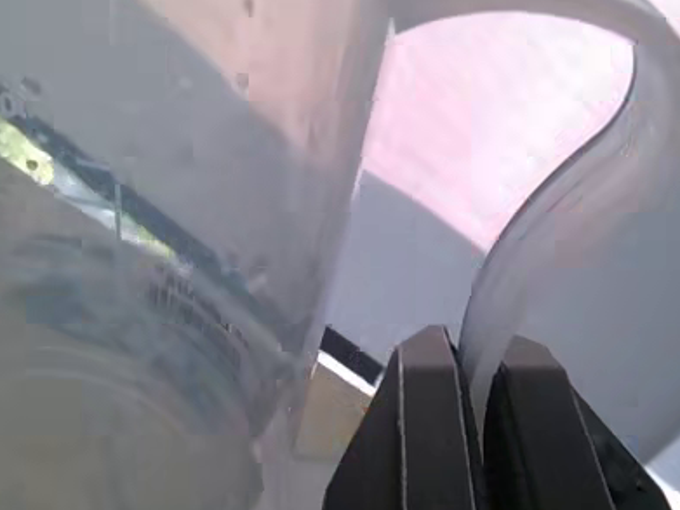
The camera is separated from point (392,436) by 69 mm.
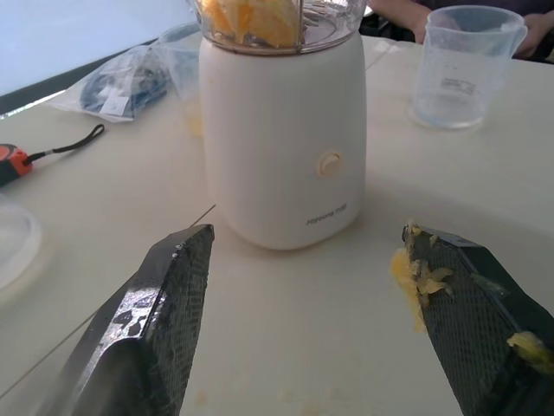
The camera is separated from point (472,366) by 69 mm.
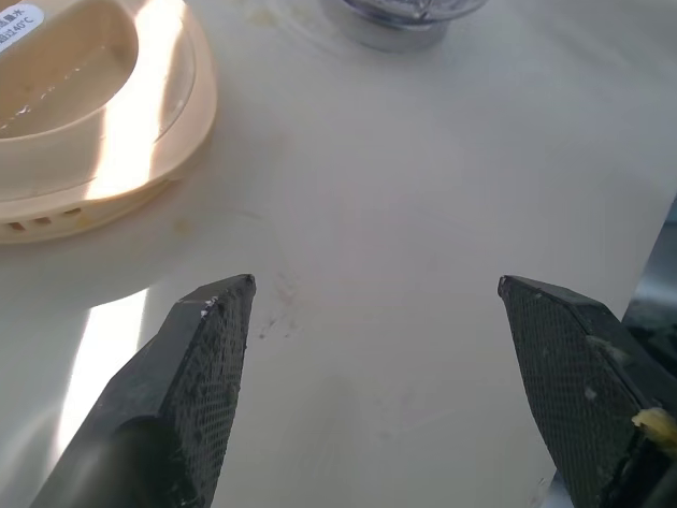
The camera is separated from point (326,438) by 124 mm.
